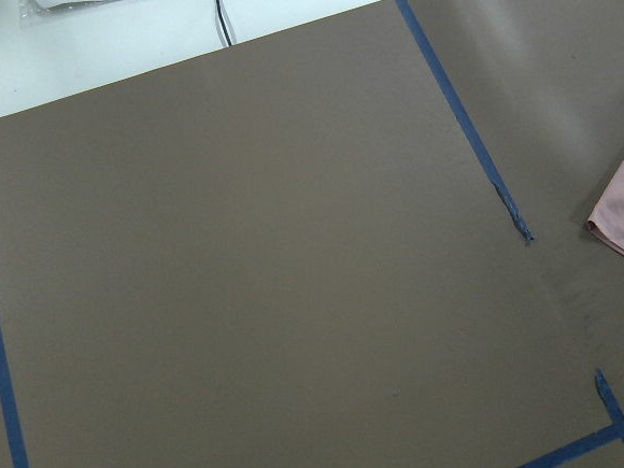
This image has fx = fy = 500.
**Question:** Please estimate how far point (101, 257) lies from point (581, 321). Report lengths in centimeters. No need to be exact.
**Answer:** About 37 cm

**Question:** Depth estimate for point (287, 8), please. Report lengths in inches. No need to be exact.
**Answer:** About 23 in

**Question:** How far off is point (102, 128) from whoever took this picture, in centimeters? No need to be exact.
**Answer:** About 42 cm

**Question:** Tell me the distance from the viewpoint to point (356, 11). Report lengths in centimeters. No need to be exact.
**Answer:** About 46 cm

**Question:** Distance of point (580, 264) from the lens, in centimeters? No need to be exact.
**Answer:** About 39 cm

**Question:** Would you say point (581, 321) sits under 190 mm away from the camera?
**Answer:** No

